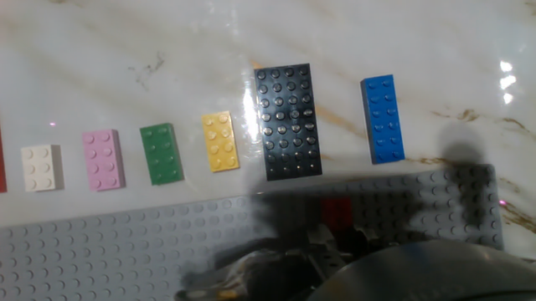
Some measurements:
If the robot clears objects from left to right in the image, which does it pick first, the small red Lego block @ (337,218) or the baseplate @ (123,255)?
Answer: the baseplate
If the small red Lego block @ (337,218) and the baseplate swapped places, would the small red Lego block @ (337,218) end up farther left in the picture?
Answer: yes
